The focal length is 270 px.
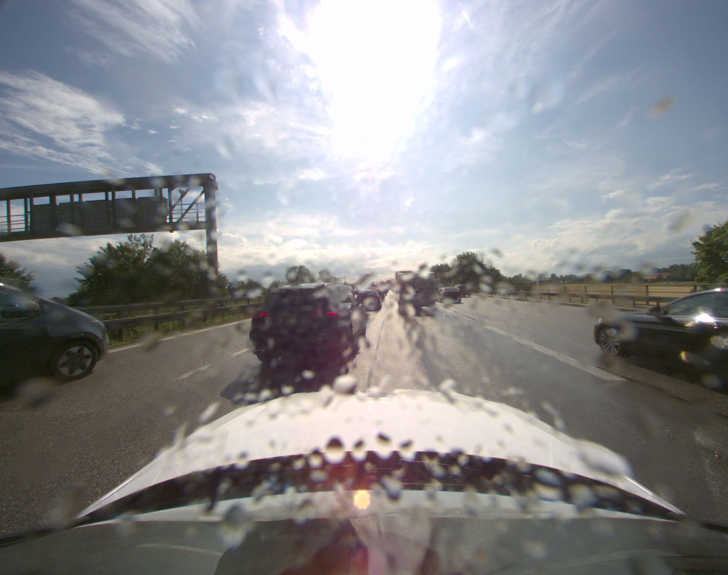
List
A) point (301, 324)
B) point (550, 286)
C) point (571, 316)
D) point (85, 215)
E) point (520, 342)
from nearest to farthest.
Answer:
point (301, 324)
point (520, 342)
point (571, 316)
point (85, 215)
point (550, 286)

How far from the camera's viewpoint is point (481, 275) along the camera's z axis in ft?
193

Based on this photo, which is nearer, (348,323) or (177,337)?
(348,323)

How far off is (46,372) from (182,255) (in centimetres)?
4475

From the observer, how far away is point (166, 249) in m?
38.6

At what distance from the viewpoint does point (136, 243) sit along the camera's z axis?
3882cm

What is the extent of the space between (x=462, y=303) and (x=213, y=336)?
740 inches

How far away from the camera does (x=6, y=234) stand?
15085mm

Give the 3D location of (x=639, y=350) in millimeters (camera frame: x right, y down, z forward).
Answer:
(4751, 1119, 4785)

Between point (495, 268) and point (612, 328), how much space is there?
194 ft

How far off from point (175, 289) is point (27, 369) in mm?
49920

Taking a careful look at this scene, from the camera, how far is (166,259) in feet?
126

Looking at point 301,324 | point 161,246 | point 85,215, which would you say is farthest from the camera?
point 161,246

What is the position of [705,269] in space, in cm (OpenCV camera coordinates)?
(2132, -103, 1728)

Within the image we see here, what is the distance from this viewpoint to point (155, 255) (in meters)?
38.3

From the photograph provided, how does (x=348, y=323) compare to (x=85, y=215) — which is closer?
(x=348, y=323)

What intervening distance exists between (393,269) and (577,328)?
35.2 metres

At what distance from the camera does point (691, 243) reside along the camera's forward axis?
17826 mm

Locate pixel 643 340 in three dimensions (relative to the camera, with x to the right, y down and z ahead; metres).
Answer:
(4.75, 0.94, 4.72)

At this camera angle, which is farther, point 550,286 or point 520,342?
point 550,286

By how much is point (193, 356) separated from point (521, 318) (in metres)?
12.0

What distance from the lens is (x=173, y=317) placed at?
10.6 metres

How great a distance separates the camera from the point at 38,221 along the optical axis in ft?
54.6
